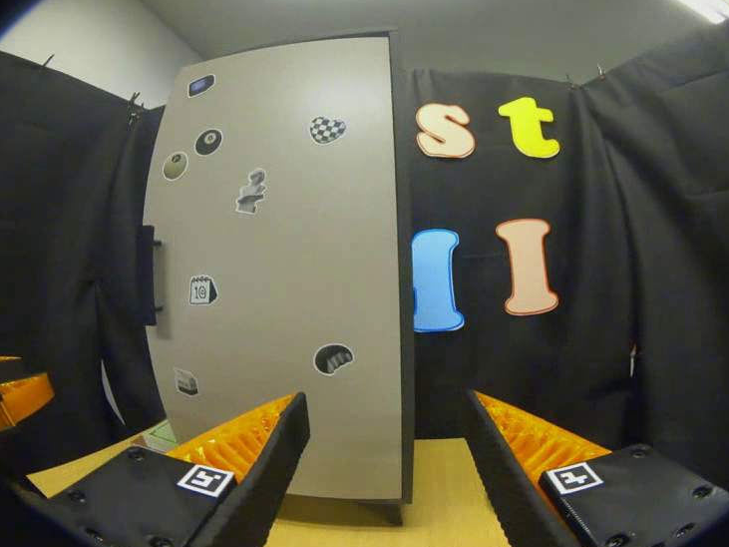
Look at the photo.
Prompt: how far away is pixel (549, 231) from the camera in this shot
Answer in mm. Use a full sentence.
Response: The camera sees pixel (549, 231) at a depth of 771 millimetres.

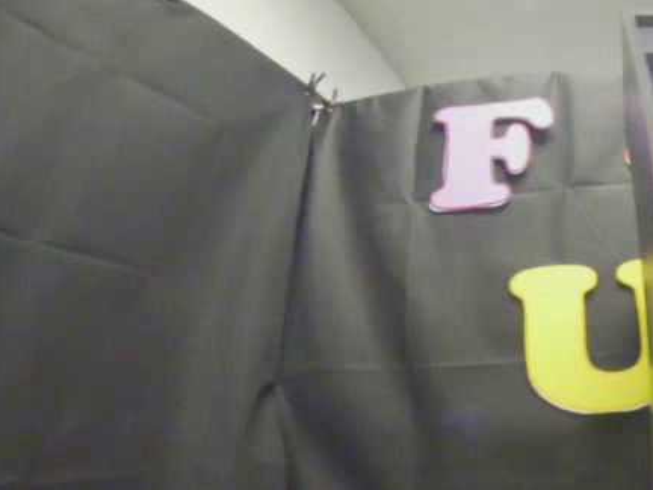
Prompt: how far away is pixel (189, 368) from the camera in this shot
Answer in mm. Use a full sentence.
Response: The camera sees pixel (189, 368) at a depth of 929 millimetres.

